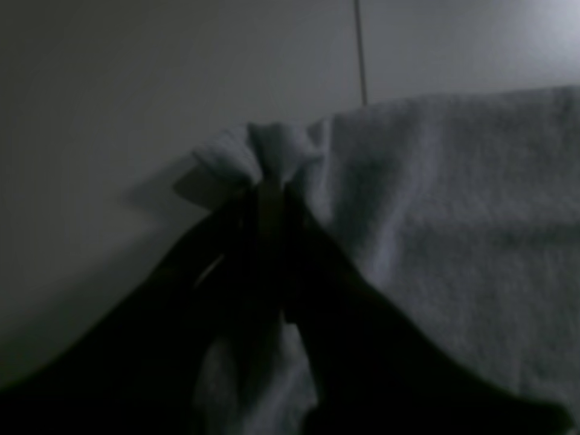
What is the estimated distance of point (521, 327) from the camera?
0.14m

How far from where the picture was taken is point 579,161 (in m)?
0.15

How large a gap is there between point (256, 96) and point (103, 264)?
0.08 meters

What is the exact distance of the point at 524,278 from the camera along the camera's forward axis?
0.14 meters

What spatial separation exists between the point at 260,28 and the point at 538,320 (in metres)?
0.16

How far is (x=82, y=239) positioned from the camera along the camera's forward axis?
11.1cm

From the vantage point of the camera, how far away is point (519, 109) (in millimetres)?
143

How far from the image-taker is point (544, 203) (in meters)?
0.14

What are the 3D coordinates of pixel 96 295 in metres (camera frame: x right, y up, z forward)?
(-0.069, -0.028, 0.112)

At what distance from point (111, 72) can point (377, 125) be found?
0.333ft

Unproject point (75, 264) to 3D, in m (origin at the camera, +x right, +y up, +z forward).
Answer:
(-0.077, -0.017, 0.111)

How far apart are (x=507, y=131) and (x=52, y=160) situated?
0.583 ft

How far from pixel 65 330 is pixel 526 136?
196mm

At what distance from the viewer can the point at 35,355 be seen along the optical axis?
0.11m

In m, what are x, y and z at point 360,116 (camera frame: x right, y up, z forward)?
(0.027, 0.039, 0.131)

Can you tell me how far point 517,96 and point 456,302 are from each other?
88 mm

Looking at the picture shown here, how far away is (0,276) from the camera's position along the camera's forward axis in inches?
4.18

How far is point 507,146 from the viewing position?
14.4 centimetres
